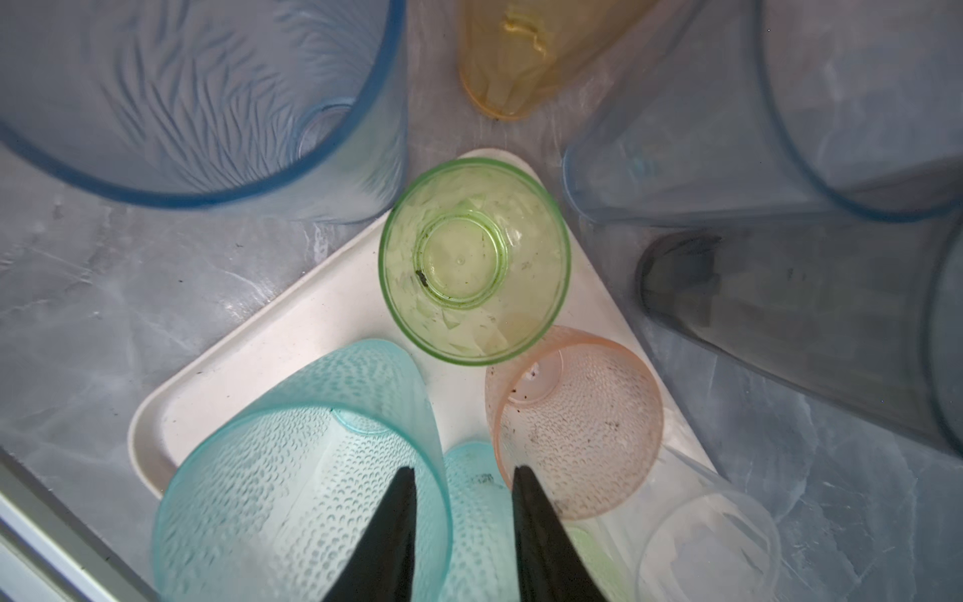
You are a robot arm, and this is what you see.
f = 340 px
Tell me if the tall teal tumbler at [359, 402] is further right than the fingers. no
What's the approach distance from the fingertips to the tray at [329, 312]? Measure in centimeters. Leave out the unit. 11.2
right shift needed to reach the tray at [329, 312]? no
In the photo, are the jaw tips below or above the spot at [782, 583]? above
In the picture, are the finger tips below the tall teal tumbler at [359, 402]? yes
